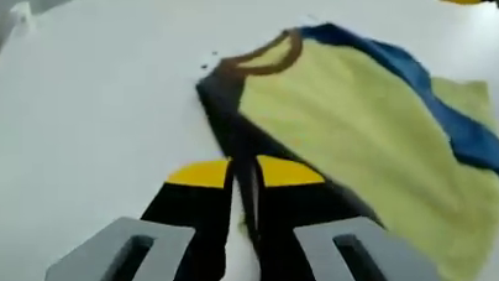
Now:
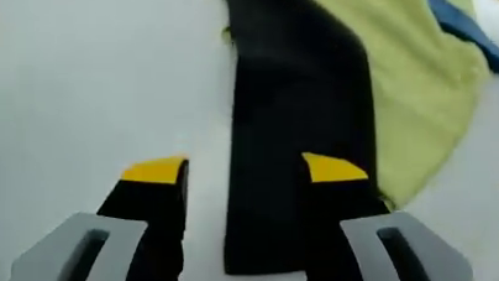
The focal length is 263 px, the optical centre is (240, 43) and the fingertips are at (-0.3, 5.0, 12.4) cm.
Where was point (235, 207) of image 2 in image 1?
out of view
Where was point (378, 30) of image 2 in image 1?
[398, 191]
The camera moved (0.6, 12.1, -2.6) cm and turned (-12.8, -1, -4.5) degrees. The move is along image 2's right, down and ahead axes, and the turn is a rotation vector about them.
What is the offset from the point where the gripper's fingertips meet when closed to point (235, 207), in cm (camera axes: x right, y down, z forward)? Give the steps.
Match in image 1: out of view, so can't triangulate
Depth by eye ≈ 14.0 cm
Right of the camera ≈ -0.3 cm
Down from the camera ≈ 10.1 cm
From the fingertips = (right, down, depth) - fingertips = (-0.3, 10.1, 14.0) - (-0.3, 5.0, 12.4) = (0.0, 5.1, 1.6) cm
Between the fingers? no
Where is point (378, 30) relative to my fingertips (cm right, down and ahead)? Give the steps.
Match in image 1: (398, 191)
Lens distortion: too large to triangulate
Depth by eye ≈ 24.1 cm
Right of the camera ≈ 14.1 cm
Down from the camera ≈ -1.4 cm
From the fingertips = (right, down, depth) - fingertips = (14.1, -1.4, 24.1) - (-0.3, 5.0, 12.4) = (14.4, -6.4, 11.7) cm
Between the fingers? no
